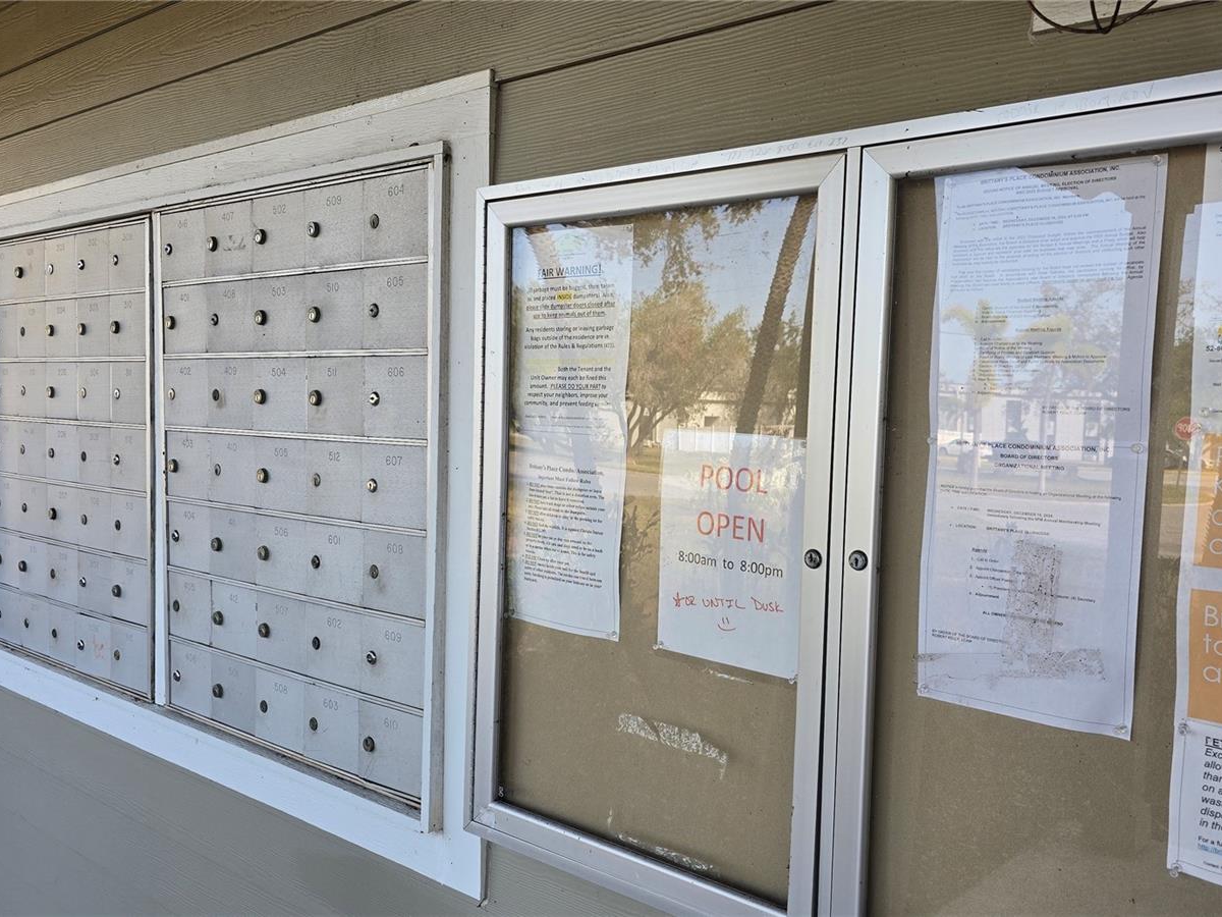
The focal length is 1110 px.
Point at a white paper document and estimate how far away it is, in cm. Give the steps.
Position in the image: (1039, 441)
Endpoints: (1024, 715), (1054, 167)
Size in pixels = √((1054 - 1024)² + (715 - 167)²) = 549 px
True size ≈ 52.4 cm
Depth = focal length · true size / size in pixels = 1110 · 52.4 / 549 = 105.9 cm
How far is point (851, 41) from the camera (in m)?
1.194
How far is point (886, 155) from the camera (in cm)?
111.8
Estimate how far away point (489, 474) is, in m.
1.438
